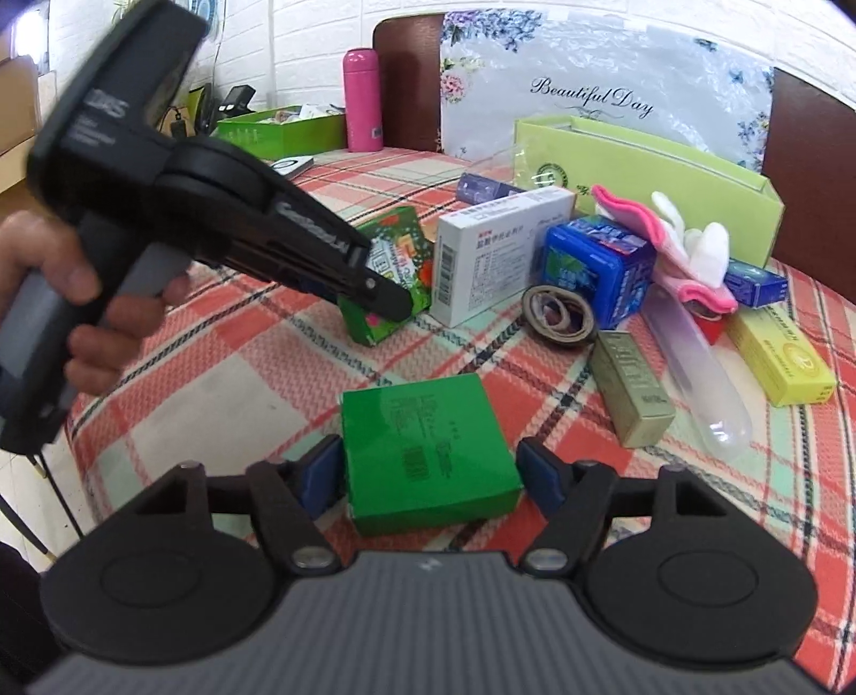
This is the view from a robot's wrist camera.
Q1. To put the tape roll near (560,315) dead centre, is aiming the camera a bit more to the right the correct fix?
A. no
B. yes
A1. B.

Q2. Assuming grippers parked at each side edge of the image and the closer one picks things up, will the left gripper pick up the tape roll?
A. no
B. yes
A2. A.

